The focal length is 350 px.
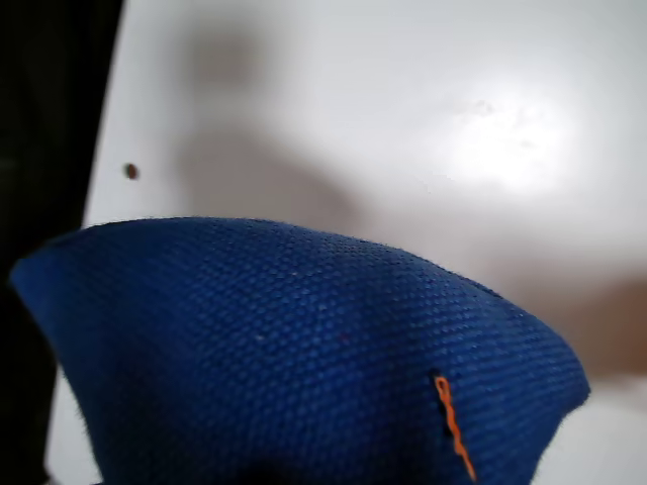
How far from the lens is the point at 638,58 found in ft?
0.460

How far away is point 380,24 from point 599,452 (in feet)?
0.862

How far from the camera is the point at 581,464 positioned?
0.209 meters

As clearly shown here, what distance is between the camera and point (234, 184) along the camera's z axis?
7.21 inches

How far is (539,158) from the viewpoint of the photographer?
160mm

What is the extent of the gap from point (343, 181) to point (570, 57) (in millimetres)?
108

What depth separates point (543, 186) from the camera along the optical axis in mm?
163

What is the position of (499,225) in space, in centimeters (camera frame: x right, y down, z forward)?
(8.7, -1.1, 17.2)

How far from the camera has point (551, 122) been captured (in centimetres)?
15.4

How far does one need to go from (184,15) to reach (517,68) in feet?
0.478

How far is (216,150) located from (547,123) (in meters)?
0.154

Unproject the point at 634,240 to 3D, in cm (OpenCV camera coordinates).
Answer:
(15.2, -0.3, 16.9)

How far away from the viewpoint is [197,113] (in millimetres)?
171

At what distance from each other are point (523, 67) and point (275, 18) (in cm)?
10.7

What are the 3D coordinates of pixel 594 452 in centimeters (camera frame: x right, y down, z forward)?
(16.2, 12.2, 20.4)

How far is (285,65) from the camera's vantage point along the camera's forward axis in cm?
15.8

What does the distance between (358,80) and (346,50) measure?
0.52 inches

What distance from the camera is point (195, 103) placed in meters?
0.169
